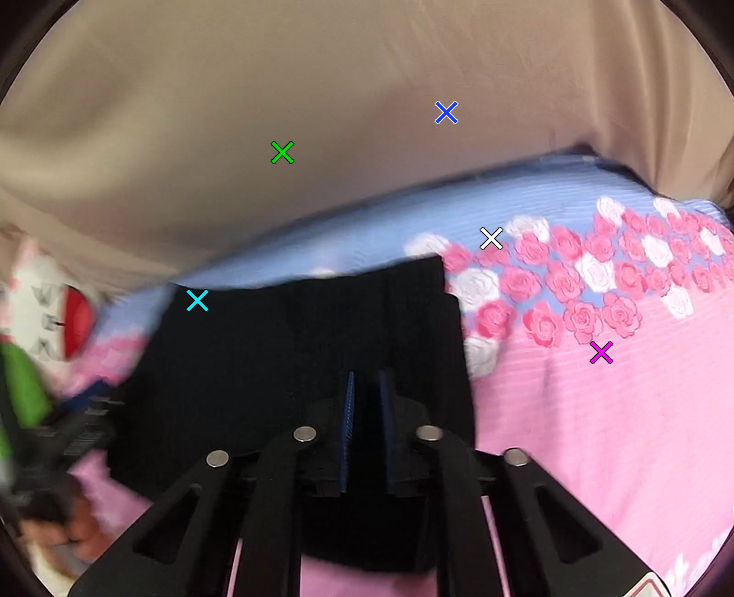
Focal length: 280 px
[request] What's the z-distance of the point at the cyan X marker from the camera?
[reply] 22.6cm
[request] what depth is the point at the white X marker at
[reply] 19.0cm
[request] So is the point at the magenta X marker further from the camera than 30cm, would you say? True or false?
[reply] False
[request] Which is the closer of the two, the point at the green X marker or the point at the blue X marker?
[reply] The point at the blue X marker
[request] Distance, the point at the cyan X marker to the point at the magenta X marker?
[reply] 30.7cm
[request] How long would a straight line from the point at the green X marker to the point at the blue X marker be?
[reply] 12.1cm
